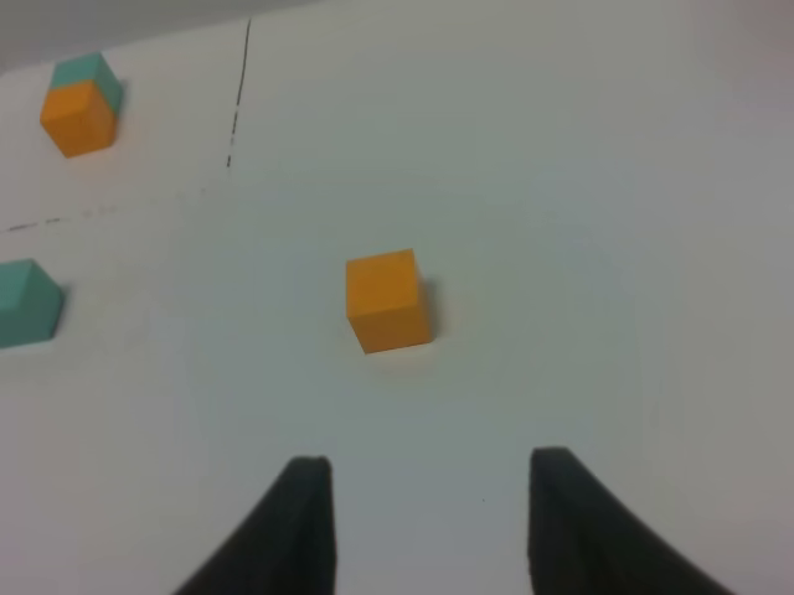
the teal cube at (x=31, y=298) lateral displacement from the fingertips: Left 24.0 centimetres.
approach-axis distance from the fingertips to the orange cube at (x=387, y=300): 28.0 centimetres.
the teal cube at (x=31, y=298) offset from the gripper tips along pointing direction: 35.8 centimetres.
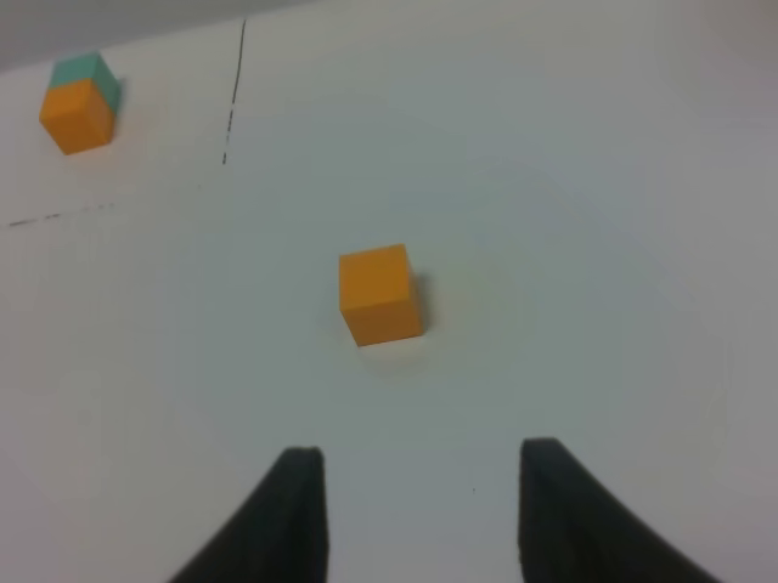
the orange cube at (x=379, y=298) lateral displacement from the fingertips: Left 0.7 centimetres.
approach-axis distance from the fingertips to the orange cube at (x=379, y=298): 27.8 centimetres.
